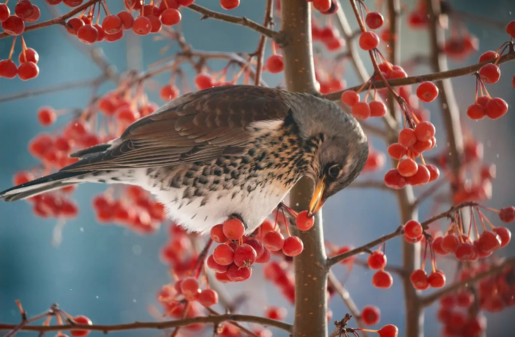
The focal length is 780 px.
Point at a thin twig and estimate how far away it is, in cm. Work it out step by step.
Pixel: (396, 234)
Endpoints: (325, 264), (476, 202)
Apparent size = √((476 − 325)² + (264 − 202)²) = 163 px
Real size ≈ 10.0 cm
Depth = focal length × real size ÷ apparent size = 780 × 10.0 ÷ 163 = 47.9 cm
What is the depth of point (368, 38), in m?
0.499
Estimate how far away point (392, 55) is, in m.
0.699
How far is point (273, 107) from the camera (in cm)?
54.7
